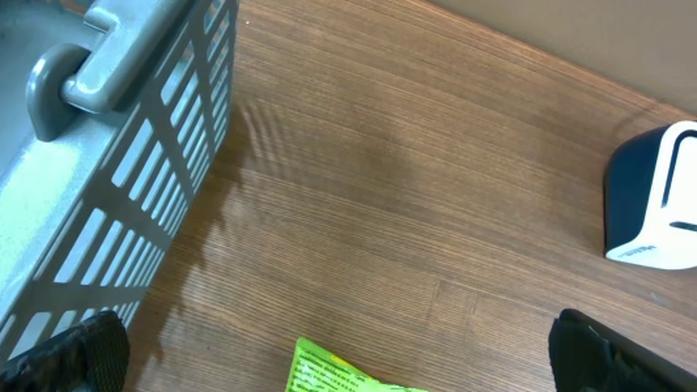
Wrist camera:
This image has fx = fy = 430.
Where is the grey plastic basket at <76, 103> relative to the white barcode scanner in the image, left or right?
Left.
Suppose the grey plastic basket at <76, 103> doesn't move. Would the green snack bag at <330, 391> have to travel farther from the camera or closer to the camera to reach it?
Closer.
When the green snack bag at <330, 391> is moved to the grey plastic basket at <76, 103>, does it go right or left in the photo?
Left.
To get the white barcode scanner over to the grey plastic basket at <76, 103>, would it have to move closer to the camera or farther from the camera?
Closer.
